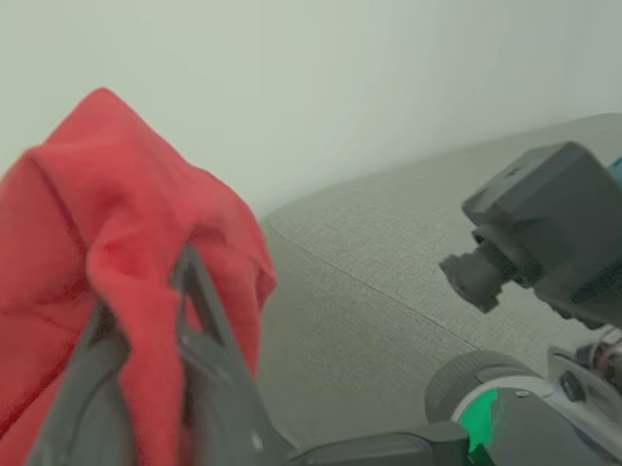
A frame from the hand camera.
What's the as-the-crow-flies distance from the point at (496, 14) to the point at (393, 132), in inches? ~10.1in
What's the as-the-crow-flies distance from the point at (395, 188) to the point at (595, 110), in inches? ~35.9in
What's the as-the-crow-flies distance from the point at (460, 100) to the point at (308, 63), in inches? ~15.1in
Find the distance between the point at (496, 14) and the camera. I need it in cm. ~99.4cm
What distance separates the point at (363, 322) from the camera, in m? ~0.588m
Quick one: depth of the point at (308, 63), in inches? ~29.0in
